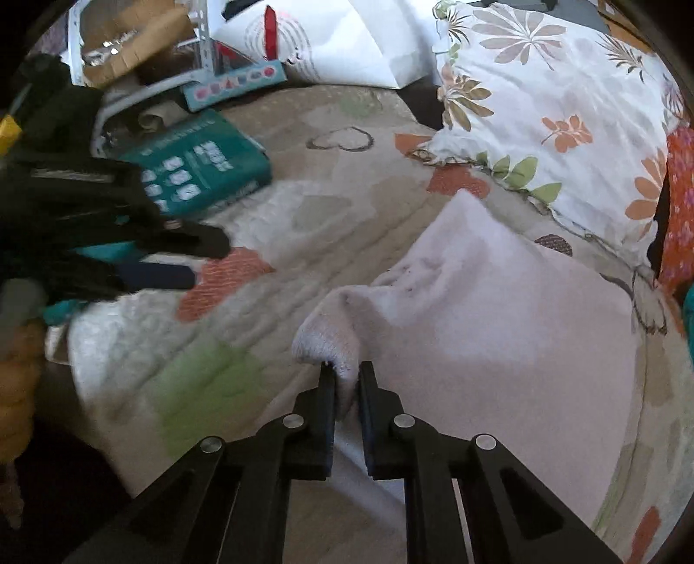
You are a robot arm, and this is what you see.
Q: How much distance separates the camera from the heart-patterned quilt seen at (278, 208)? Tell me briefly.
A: Somewhere near 27.9 cm.
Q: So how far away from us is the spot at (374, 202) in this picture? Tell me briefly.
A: The camera is 28.0 cm from the spot at (374, 202).
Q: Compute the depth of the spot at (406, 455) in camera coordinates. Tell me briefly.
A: Around 6.3 cm.
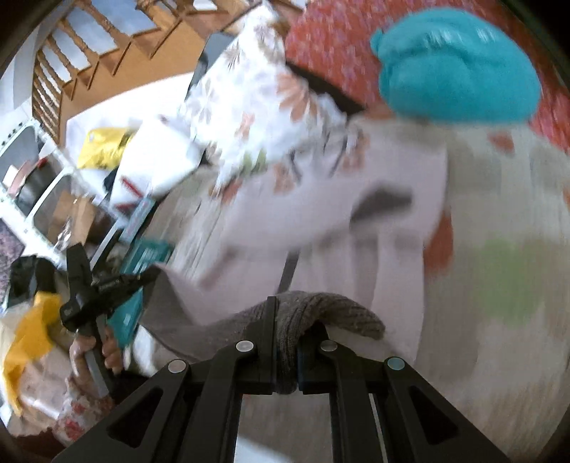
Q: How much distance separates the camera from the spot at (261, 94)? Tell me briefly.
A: Somewhere near 45.7 cm.
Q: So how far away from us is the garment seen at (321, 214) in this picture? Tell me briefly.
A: The camera is 33.7 cm from the garment seen at (321, 214).
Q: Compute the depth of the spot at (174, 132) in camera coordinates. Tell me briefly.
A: Around 75.6 cm.
